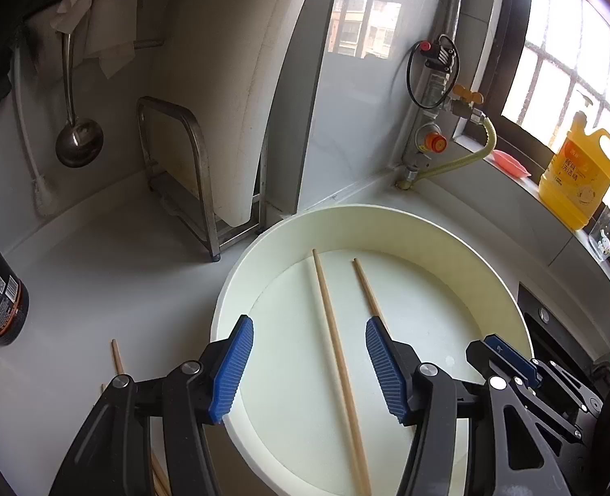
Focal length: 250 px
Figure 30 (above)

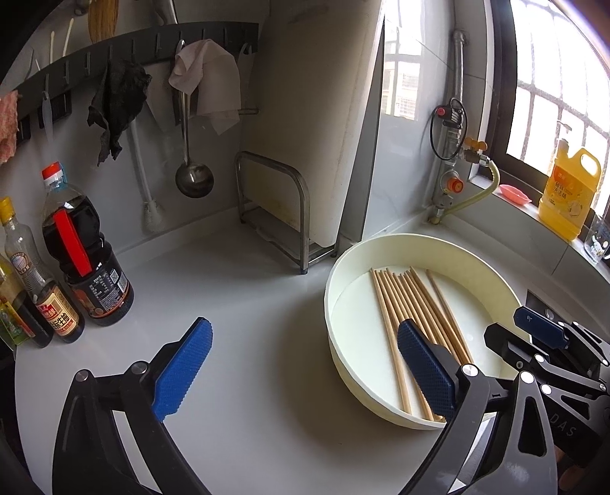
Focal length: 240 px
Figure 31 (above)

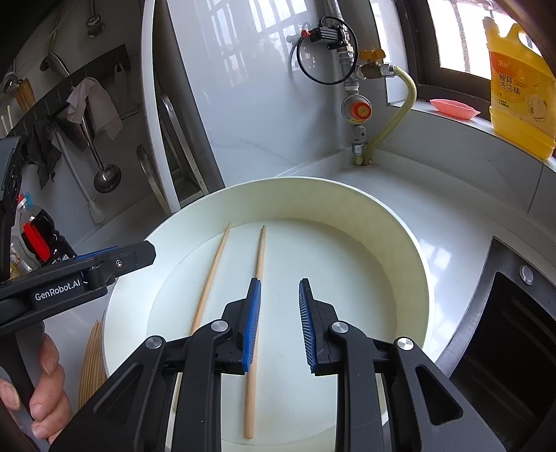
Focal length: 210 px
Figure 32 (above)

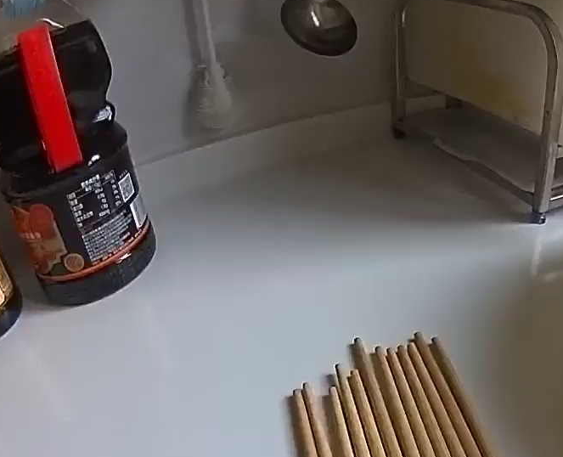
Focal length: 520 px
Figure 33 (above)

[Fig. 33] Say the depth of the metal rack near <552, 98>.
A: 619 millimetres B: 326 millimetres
B
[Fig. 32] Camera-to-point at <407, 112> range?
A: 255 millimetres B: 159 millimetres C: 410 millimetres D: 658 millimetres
A
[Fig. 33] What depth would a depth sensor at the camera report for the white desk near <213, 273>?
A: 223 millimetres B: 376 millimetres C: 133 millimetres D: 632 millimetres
B
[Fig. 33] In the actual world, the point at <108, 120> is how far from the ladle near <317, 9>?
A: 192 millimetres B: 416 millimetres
A
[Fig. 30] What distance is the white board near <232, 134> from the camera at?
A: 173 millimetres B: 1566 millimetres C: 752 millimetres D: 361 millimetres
A
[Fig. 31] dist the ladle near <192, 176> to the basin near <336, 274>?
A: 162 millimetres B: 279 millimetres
B
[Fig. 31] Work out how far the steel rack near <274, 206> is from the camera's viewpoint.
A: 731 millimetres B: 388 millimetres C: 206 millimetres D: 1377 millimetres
B
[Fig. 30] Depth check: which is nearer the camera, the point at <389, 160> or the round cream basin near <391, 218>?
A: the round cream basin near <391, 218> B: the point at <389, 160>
A
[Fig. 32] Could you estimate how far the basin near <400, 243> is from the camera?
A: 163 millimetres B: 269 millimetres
A
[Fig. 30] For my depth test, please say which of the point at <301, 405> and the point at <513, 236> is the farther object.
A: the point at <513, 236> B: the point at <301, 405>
A
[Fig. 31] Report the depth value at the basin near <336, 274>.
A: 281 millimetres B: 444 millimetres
A
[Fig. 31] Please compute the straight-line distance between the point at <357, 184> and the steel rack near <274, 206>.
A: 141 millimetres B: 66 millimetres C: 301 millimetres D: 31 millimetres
A
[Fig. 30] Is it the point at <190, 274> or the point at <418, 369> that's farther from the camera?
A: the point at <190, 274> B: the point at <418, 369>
A
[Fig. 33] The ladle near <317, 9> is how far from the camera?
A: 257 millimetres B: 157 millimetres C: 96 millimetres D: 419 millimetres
D
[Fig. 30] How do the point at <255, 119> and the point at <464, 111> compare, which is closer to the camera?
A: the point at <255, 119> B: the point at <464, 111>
A
